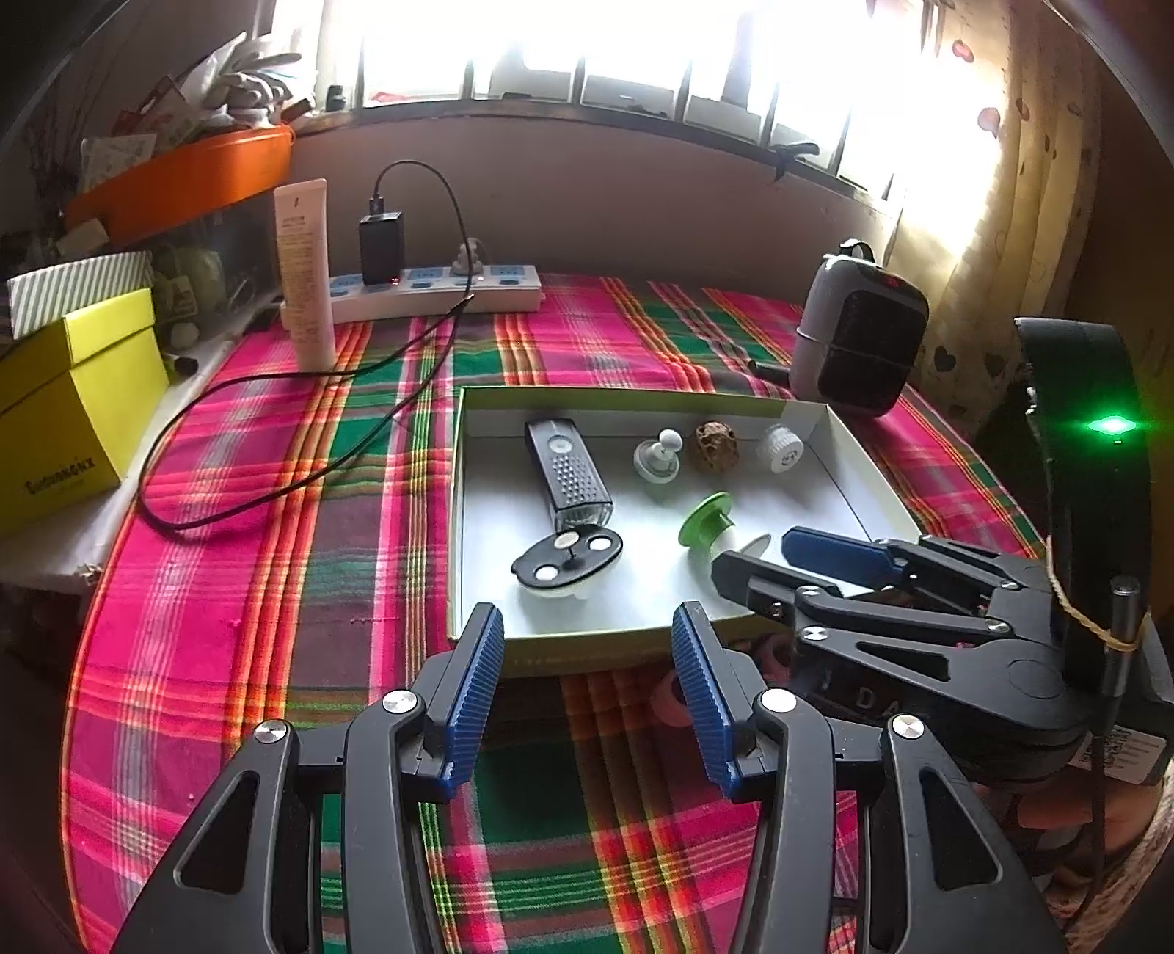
(1) Determine whether the power strip or the brown walnut is closer to the camera.
Solution: the brown walnut
(2) Tell me the distance between the camera and the white cap. Answer in centimeters. Round it.
Solution: about 25 cm
(3) whats closer to the camera the cream tube or the black oval gadget
Solution: the black oval gadget
(4) is the black bike light over 4 cm wide
Reply YES or NO.
Solution: NO
(5) From this vantage point, how far off is the green-and-white spool in centimeters? Round it.
Solution: about 20 cm
